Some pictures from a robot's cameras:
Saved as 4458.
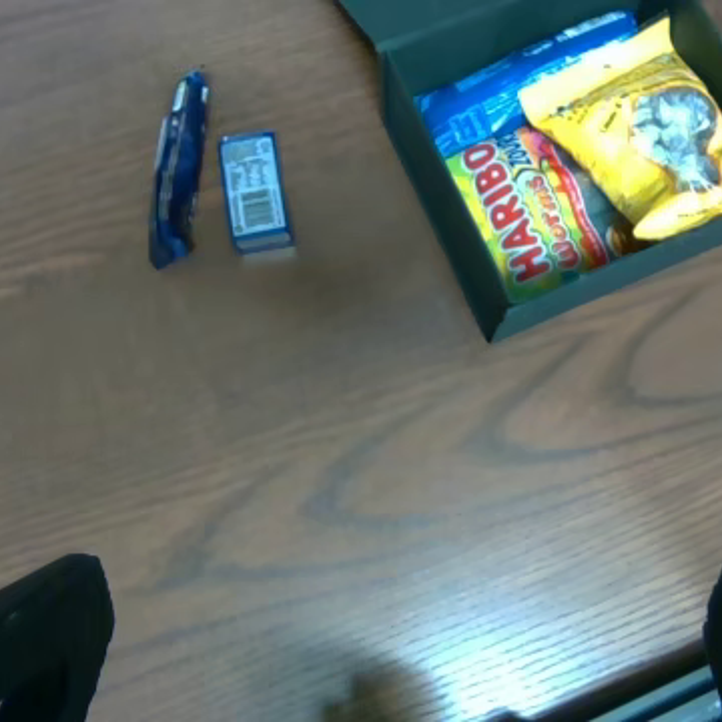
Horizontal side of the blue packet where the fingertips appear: left
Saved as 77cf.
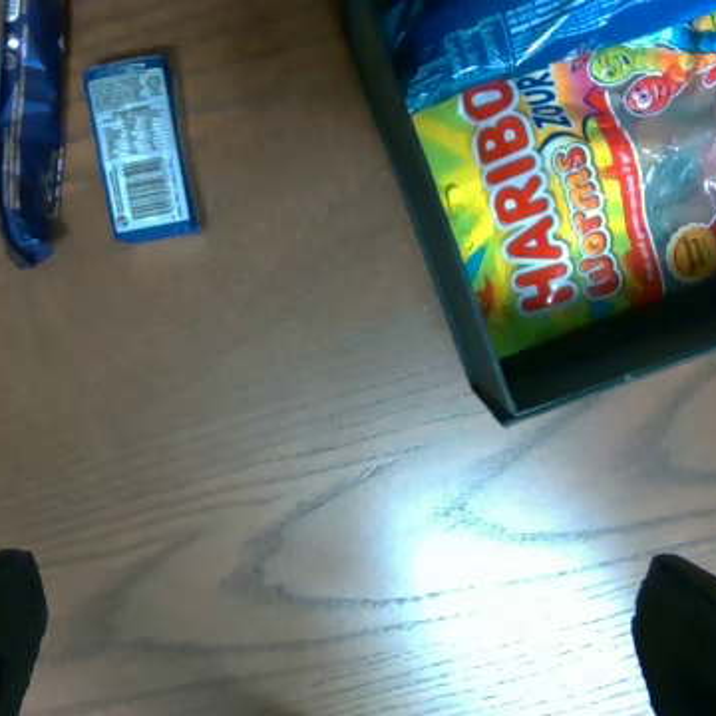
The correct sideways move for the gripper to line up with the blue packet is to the left.
